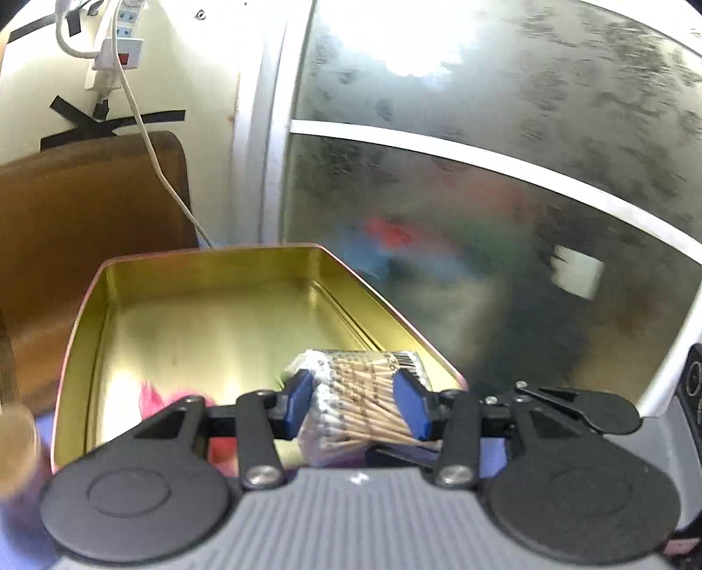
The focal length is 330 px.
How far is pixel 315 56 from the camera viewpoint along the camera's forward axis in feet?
1.380

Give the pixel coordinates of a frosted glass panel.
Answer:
[482,175]

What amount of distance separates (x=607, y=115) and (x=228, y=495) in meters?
0.451

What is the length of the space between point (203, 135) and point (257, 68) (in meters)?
0.146

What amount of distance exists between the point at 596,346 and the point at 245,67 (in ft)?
2.273

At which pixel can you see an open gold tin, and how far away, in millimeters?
(210, 316), 379 millimeters

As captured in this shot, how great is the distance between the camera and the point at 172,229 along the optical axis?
0.439 meters

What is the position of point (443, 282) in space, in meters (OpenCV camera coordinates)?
(0.119, -0.025, 0.456)

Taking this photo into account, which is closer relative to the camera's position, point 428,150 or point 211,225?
point 428,150

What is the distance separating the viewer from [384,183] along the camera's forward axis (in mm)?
447

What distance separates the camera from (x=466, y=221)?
40.3 centimetres

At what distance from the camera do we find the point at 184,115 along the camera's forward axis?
40.0cm

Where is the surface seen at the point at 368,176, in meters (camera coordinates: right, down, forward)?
(0.013, -0.181, 0.455)

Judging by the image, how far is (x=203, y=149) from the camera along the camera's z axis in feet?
1.514

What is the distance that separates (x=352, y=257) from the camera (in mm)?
523

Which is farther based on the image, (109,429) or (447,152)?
(447,152)

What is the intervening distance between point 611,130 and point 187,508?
1.489ft

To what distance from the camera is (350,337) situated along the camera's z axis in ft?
1.309

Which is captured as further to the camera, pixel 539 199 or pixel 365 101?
pixel 365 101
